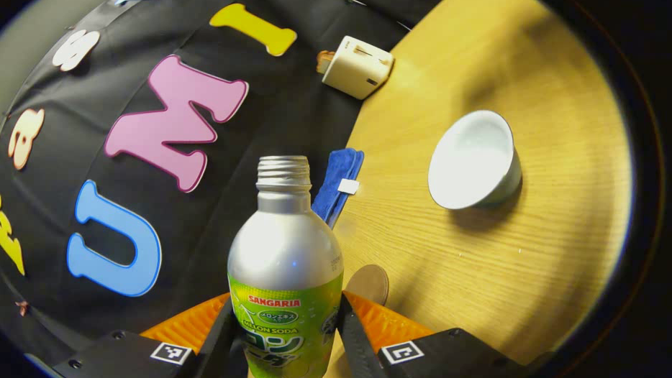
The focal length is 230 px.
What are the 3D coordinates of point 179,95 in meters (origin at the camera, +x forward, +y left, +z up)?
(0.472, 0.403, 0.290)

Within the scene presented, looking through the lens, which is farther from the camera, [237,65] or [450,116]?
[237,65]

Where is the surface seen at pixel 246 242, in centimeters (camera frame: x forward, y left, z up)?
(9.2, 3.8, -2.6)

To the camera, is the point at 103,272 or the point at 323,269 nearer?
the point at 323,269

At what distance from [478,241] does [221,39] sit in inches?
32.47

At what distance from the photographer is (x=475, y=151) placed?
149 mm

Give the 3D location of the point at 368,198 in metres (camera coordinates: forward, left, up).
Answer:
(0.396, -0.055, -0.019)

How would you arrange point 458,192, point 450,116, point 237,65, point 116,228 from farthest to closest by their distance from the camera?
point 237,65 > point 116,228 > point 450,116 > point 458,192

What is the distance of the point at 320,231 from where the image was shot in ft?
0.335

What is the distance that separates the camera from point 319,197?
578 millimetres

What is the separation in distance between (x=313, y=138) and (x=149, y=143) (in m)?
0.457

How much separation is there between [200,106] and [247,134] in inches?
6.37

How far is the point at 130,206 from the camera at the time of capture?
0.410m

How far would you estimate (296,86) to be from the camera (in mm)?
633

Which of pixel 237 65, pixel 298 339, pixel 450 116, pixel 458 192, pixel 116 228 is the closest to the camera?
pixel 298 339

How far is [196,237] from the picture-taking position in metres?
0.490

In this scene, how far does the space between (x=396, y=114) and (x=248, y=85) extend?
42.2 cm

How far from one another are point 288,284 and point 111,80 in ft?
2.635

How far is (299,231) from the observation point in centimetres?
9.6

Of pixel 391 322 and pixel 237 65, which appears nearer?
pixel 391 322

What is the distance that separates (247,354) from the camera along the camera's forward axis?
92 millimetres

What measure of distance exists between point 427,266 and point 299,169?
0.531 feet

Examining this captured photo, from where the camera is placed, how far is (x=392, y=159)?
1.273 feet
